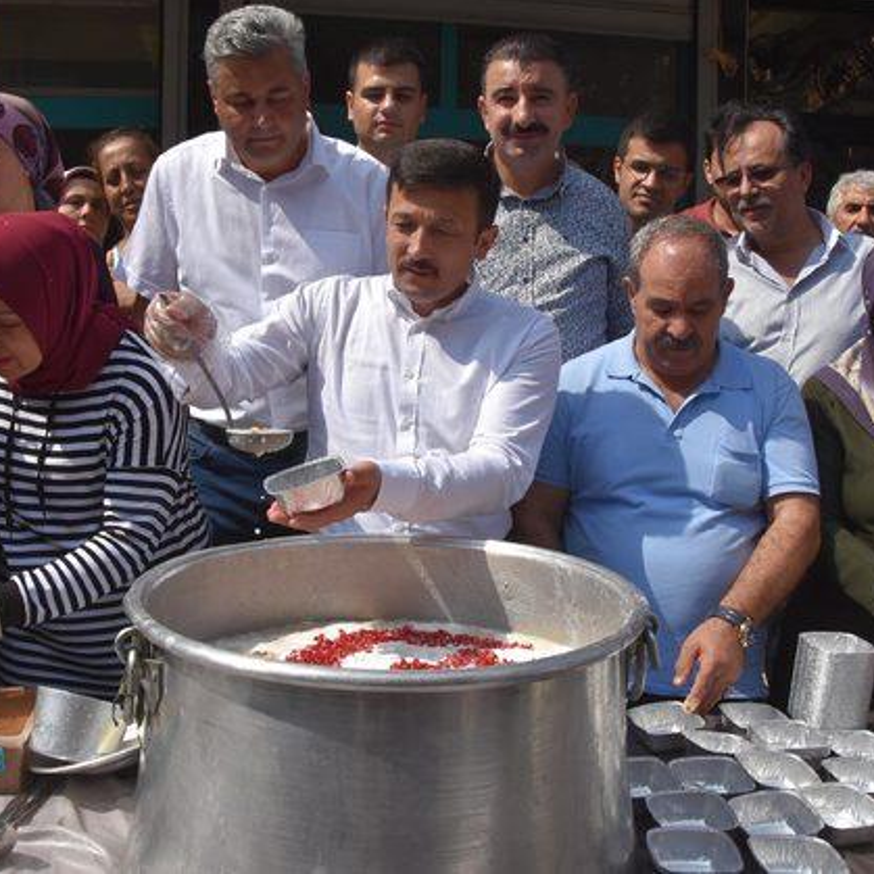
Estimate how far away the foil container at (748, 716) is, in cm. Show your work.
Edges: (721, 716), (787, 717)
True size ~ 9.4 cm
Size in the image = sqrt((787 - 721)**2 + (717 - 716)**2) = 66 px
Focal length ~ 1110 px
Distance from the camera = focal length * true size / size in the image = 1110 * 9.4 / 66 = 158.1 cm
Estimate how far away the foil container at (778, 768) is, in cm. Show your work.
Edges: (740, 764), (818, 775)
True size ~ 10.2 cm
Size in the image = sqrt((818 - 740)**2 + (775 - 764)**2) = 79 px
Distance from the camera = focal length * true size / size in the image = 1110 * 10.2 / 79 = 143.3 cm
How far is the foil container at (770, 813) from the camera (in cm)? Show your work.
Edges: (733, 812), (817, 814)
True size ~ 10.0 cm
Size in the image = sqrt((817 - 733)**2 + (814 - 812)**2) = 84 px
Distance from the camera = focal length * true size / size in the image = 1110 * 10.0 / 84 = 132.1 cm
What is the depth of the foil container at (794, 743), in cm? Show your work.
Edges: (748, 729), (830, 753)
True size ~ 11.7 cm
Size in the image = sqrt((830 - 748)**2 + (753 - 729)**2) = 85 px
Distance from the camera = focal length * true size / size in the image = 1110 * 11.7 / 85 = 152.8 cm
